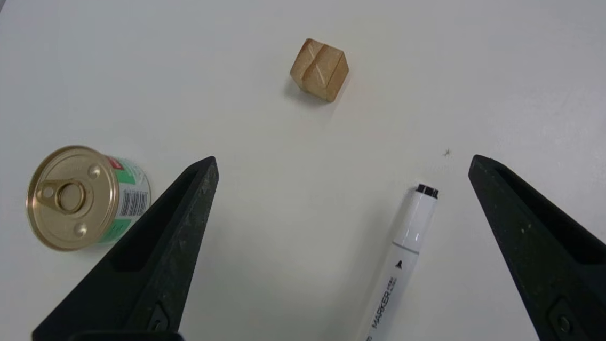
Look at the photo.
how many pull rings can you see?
One
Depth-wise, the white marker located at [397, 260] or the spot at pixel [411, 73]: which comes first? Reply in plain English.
The closer one is the white marker located at [397, 260].
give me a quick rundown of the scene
A pale, flat surface holds a small tin can on its side at the left, a wooden block near the top and a white marker with a black end at the lower right. Two black gripper fingers reach in from the bottom left and right, and neither is holding anything.
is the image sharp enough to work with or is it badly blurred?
Sharp enough, no bad blur
